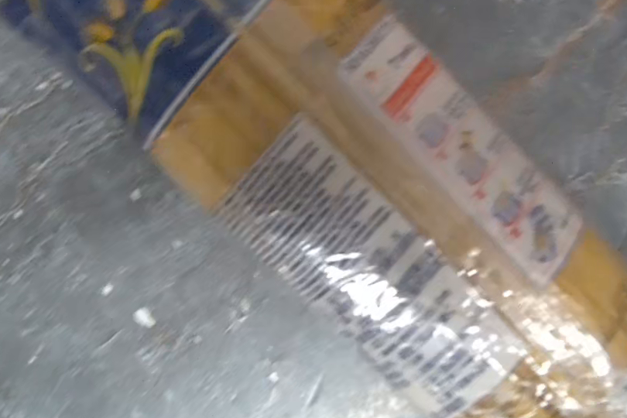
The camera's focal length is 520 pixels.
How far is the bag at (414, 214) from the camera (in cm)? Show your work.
Actual size: about 7.1 cm
Edges: (317, 308), (502, 131)
Size in the image = sqrt((502 - 317)^2 + (308 - 131)^2) = 256 px
Depth = focal length * actual size / size in the image = 520 * 7.1 / 256 = 14.4 cm
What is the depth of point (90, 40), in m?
0.14
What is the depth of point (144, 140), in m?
0.14
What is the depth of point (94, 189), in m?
0.17
